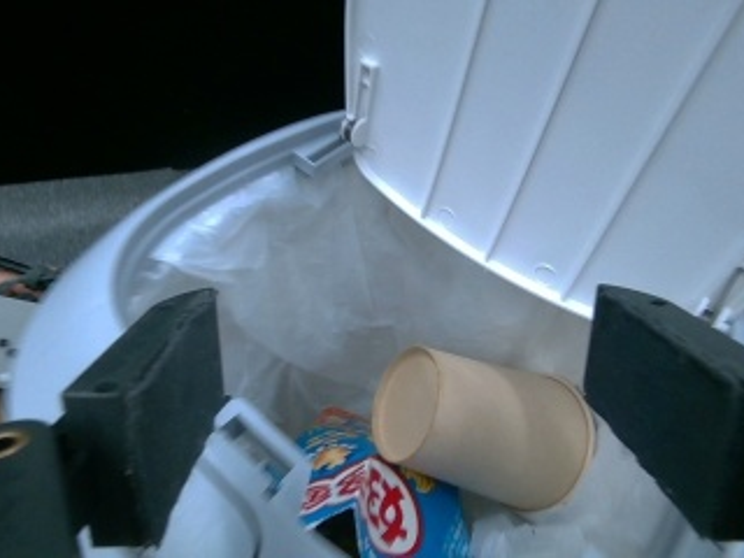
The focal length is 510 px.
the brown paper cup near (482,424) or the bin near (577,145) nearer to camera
bin
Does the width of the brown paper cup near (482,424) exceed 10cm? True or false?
false
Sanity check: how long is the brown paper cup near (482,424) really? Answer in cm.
9.6
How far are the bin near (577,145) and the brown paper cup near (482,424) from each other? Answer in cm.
11.6
